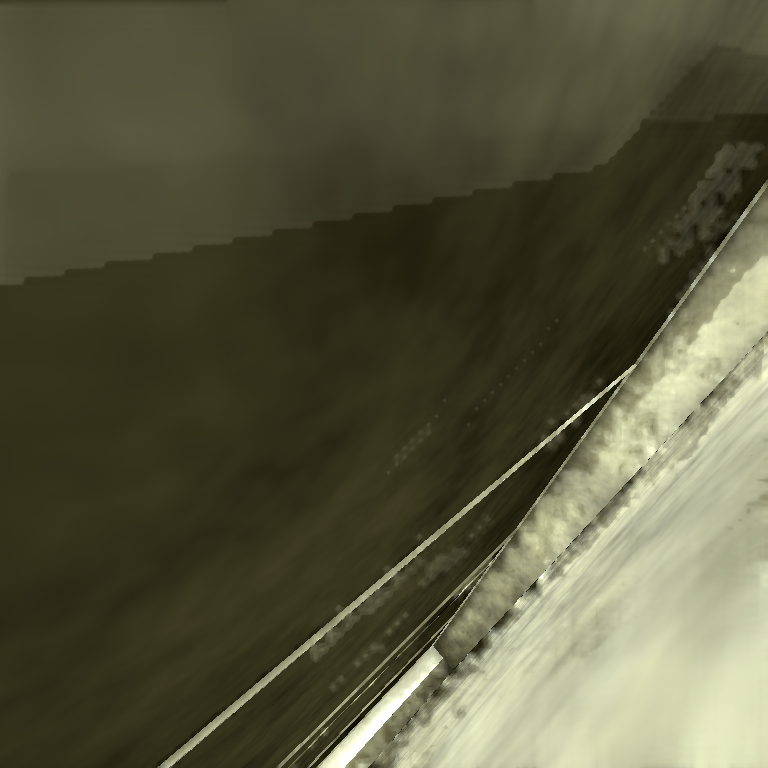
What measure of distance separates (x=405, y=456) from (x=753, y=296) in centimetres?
64.9

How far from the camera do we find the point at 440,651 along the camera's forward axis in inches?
71.36

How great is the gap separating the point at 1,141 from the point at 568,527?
1.166 meters

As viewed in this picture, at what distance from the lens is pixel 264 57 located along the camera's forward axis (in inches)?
3.45

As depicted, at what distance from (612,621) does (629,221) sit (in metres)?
0.271

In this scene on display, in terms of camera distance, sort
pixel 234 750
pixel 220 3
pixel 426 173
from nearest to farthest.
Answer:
pixel 220 3
pixel 426 173
pixel 234 750

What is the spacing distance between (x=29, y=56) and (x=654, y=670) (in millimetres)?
139

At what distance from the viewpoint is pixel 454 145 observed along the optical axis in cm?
14.0

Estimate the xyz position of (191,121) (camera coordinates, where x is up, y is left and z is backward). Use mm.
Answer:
(51, 38, -86)

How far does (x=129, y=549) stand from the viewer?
150 millimetres

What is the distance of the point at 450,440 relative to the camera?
12.67 inches

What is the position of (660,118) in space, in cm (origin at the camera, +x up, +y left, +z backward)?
(14.1, -14.7, -23.4)

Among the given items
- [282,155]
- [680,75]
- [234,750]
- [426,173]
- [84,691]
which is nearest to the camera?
[282,155]

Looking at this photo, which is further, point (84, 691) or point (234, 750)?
point (234, 750)

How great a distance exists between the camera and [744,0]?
218 millimetres

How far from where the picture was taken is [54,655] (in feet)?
0.515

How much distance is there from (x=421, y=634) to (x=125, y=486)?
4.028 ft

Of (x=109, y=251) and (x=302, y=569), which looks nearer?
(x=109, y=251)

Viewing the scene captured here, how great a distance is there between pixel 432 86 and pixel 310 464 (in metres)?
0.150

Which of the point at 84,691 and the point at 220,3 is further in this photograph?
the point at 84,691

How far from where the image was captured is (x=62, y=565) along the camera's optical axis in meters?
0.133

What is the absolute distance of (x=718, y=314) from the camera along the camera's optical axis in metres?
0.670

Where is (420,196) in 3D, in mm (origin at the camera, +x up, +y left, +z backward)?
(61, -12, -143)
